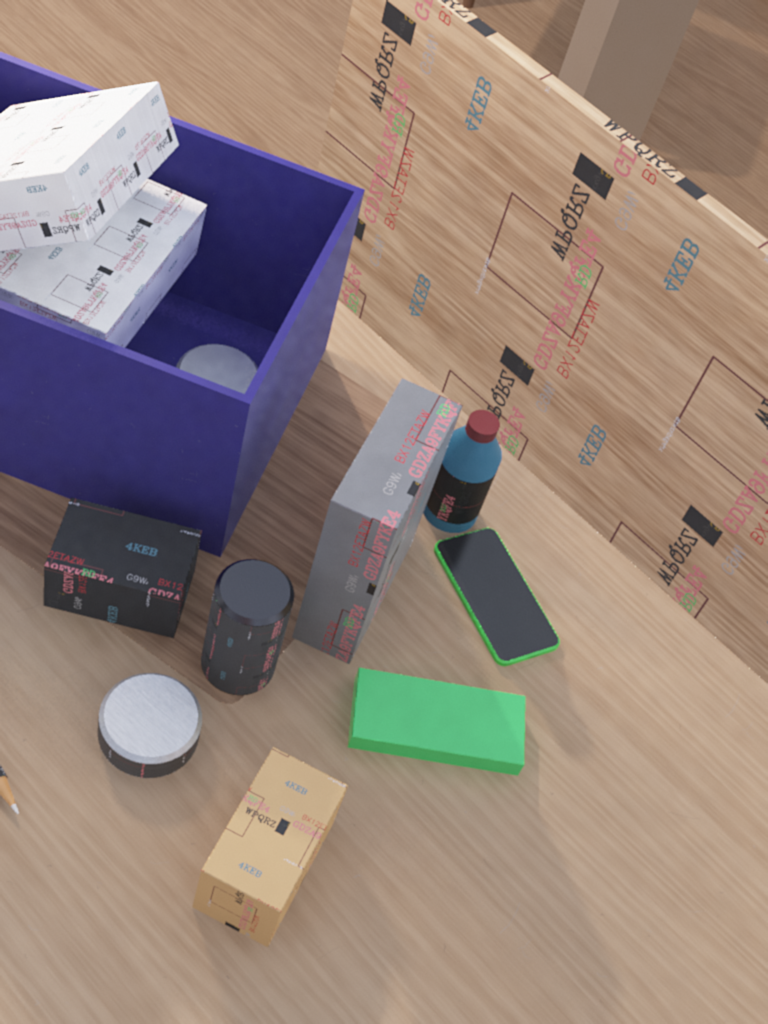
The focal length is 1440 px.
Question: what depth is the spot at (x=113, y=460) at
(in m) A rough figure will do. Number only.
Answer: 1.3

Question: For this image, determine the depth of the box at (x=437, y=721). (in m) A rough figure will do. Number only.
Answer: 1.3

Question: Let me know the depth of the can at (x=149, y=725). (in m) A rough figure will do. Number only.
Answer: 1.2

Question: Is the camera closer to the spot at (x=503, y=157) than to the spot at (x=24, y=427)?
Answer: no

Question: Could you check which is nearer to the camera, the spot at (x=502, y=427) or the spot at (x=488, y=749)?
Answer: spot at (x=488, y=749)

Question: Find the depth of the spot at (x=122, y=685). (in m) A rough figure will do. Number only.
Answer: 1.2

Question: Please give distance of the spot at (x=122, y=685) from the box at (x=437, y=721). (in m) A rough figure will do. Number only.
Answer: 0.3

